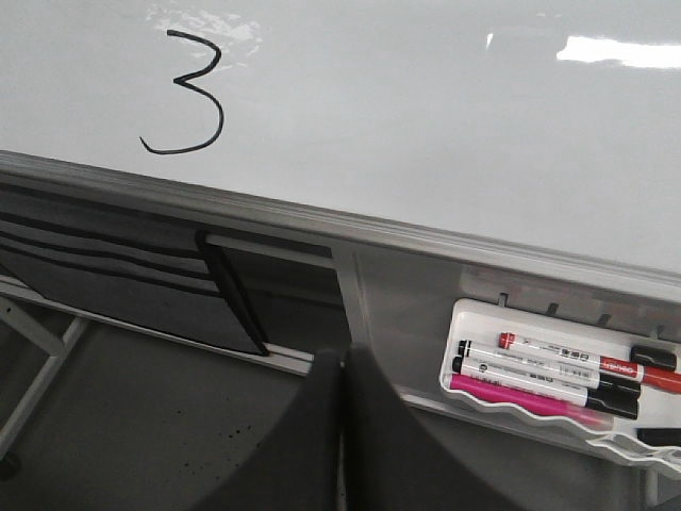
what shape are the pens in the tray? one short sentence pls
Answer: They're long, thin cylinders.
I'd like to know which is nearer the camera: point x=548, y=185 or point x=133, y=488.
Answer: Point x=548, y=185 sits closer.
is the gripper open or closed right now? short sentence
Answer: The gripper looks closed, with its dark fingers together.
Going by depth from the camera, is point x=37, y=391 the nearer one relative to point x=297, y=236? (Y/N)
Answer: N.
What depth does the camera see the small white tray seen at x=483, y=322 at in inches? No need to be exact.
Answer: 18 in from the camera.
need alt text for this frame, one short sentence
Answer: A robot gripper faces a whiteboard with a handwritten 3 and a tray of markers below it.
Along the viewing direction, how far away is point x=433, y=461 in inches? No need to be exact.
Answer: The depth is 3 in.
